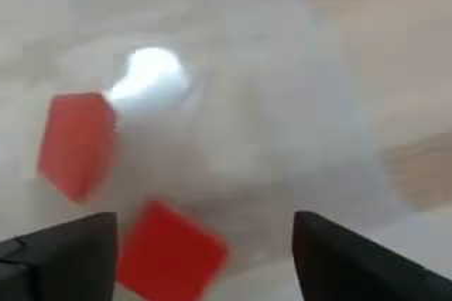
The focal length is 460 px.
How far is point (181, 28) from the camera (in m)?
0.187
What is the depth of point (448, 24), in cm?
19.6
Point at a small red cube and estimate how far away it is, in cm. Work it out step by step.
Location: (173, 253)
Edge pixels: (130, 235), (208, 284)
Size in pixels = √((208 - 130)² + (284 - 235)²) = 92 px
Physical size ≈ 3.0 cm
Distance = focal length × physical size / size in pixels = 460 × 3.0 / 92 = 15.0 cm
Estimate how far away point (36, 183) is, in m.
0.181
